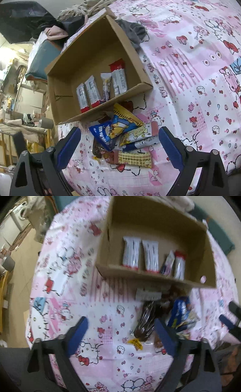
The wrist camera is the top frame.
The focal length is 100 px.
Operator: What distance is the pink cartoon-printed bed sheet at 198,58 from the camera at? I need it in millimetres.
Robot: approx. 166 millimetres
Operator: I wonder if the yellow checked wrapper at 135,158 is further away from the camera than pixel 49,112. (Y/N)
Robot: N
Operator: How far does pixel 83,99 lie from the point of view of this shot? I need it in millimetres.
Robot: approx. 317 millimetres
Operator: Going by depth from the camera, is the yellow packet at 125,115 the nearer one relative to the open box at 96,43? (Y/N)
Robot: Y
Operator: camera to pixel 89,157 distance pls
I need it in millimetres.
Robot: approx. 269 millimetres
